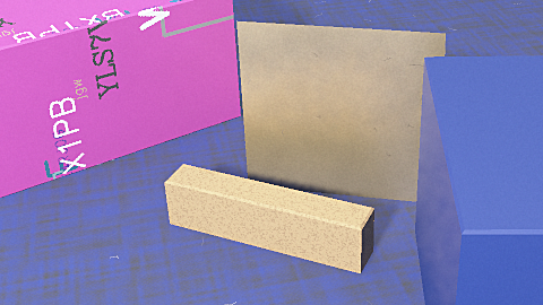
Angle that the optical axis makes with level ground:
33°
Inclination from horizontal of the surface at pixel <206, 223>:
90°
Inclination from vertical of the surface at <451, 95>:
90°
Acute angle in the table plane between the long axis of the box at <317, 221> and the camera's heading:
63°
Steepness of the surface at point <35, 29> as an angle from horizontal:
0°
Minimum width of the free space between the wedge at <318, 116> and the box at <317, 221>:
2 centimetres
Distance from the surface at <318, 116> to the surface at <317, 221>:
5 centimetres
